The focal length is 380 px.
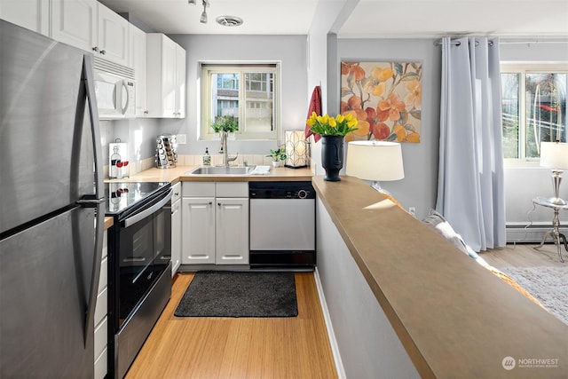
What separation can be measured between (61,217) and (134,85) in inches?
80.7

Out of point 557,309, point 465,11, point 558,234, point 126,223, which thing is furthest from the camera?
point 558,234

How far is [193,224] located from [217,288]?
0.64 metres

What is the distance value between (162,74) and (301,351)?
262cm

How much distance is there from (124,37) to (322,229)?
2.09 m

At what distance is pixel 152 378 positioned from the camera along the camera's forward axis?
1981 millimetres

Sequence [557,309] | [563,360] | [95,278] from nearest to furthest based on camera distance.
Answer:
1. [563,360]
2. [95,278]
3. [557,309]

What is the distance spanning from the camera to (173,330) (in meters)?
2.47

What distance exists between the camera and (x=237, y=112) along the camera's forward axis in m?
4.33

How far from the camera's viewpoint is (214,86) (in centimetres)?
431

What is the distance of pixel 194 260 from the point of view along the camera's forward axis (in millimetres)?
3451

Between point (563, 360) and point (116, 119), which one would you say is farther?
point (116, 119)

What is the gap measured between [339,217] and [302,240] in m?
1.95

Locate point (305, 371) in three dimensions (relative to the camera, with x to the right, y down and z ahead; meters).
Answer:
(0.12, 0.98, 2.04)

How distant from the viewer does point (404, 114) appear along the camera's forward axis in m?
4.08

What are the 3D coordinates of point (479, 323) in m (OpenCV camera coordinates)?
(0.34, 0.23, 0.65)

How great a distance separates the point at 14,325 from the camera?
1.09 m

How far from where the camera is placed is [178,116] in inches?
154

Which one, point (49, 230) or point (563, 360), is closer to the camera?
point (563, 360)

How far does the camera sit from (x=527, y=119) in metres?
4.48

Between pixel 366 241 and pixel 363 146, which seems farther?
pixel 363 146

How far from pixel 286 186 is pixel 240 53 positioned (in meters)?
1.70

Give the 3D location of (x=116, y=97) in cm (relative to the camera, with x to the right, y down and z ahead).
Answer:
(-120, -66, 272)
